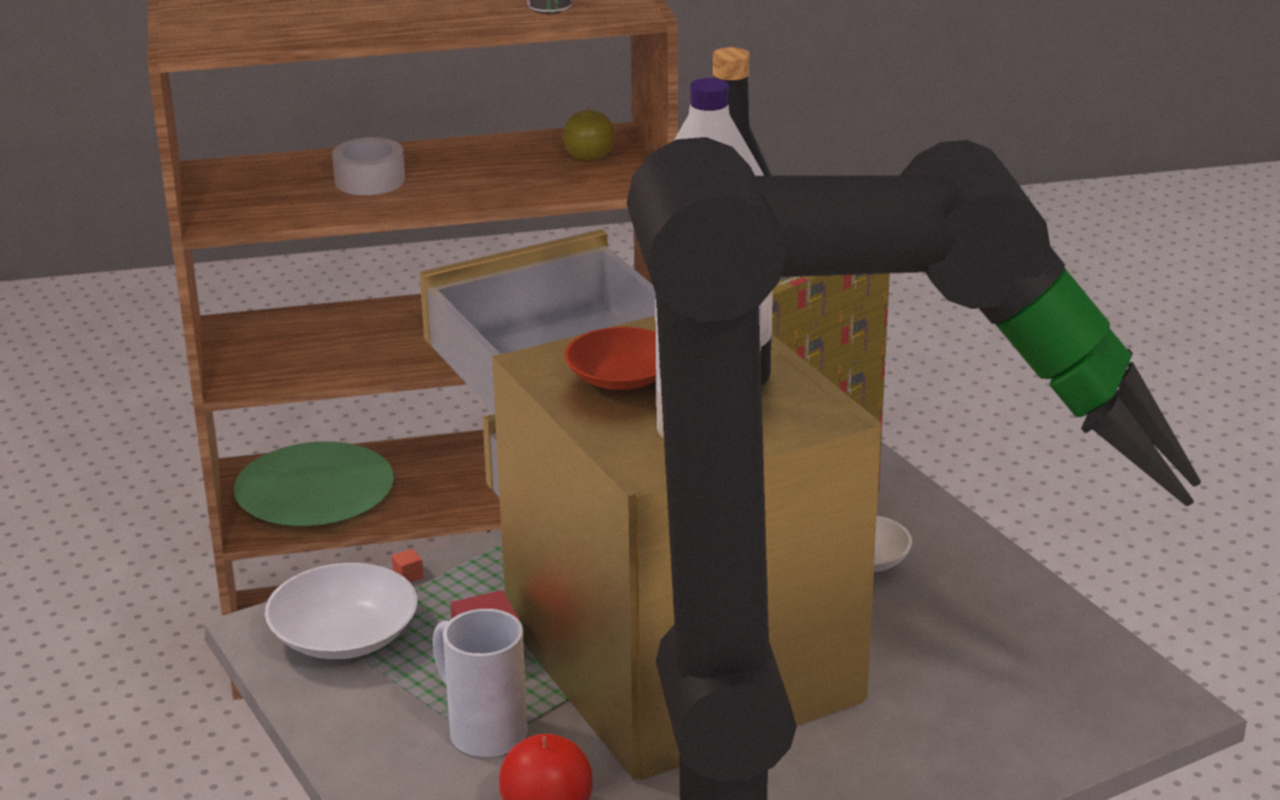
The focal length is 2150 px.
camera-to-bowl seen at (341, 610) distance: 2.12 m
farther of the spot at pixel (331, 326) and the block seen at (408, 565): The spot at pixel (331, 326)
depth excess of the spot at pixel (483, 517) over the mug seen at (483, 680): 1.54 m
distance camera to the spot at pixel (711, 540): 1.58 m
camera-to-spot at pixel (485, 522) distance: 3.40 m
